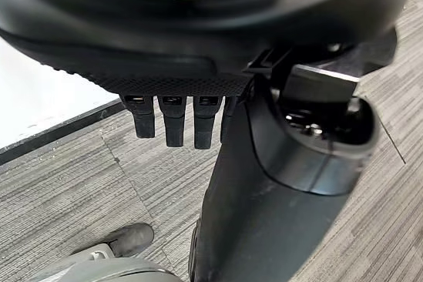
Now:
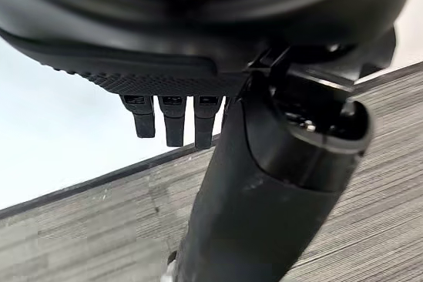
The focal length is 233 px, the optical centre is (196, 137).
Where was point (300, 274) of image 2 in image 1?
hidden
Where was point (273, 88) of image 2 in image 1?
on the gripper
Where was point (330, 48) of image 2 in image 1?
on the gripper
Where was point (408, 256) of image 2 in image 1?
hidden
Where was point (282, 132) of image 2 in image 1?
on the gripper
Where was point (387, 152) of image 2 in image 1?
hidden
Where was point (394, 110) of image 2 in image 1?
hidden
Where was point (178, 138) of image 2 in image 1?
on the gripper
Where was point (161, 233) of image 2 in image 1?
[126, 179]
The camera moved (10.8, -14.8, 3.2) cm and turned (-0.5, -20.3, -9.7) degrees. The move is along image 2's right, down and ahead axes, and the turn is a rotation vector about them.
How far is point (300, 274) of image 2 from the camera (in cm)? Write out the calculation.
In image 1: hidden, so can't triangulate
Estimated depth ≈ 57.2 cm
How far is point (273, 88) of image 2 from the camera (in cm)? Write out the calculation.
In image 1: it moves with the camera, so can't triangulate
Estimated depth ≈ 6.3 cm
